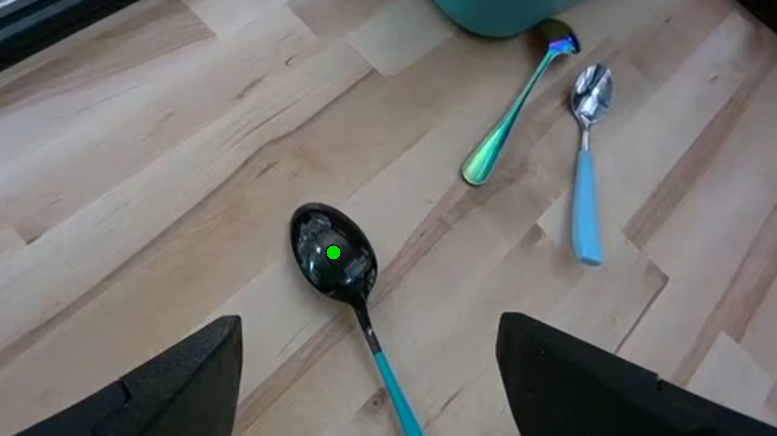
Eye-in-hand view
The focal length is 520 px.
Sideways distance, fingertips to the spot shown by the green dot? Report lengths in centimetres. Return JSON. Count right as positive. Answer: {"right_cm": -0.6}
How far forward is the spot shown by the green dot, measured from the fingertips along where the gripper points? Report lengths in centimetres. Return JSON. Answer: {"result_cm": 16.2}
